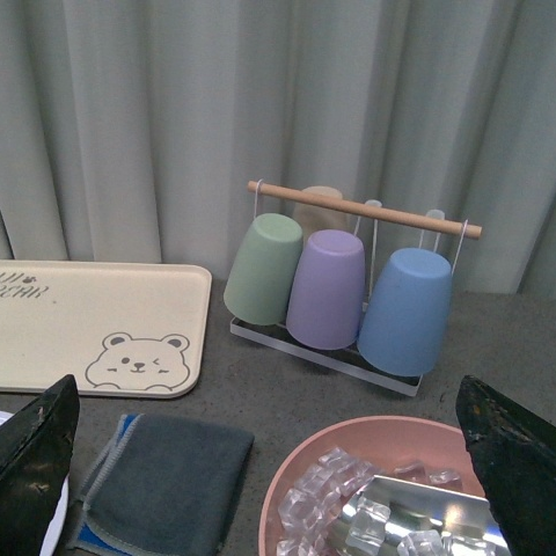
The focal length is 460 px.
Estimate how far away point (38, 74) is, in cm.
57.8
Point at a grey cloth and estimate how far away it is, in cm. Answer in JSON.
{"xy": [159, 492], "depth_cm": 37.2}
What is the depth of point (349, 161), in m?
0.60
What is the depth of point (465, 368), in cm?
52.9
